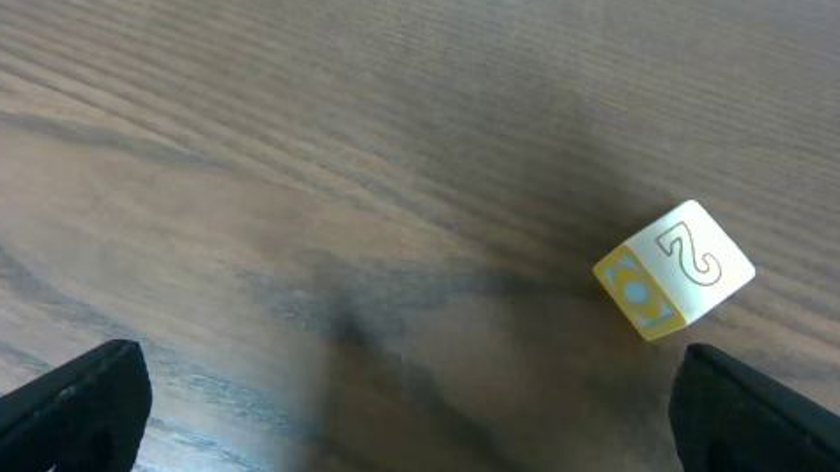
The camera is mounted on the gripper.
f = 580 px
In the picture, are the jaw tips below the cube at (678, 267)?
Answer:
Yes.
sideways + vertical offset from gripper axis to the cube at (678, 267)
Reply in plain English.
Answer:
Move the gripper 8.3 cm right and 3.0 cm down.
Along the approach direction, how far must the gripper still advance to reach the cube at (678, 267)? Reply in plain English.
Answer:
Approximately 7.1 cm.
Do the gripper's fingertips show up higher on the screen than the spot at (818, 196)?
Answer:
No.
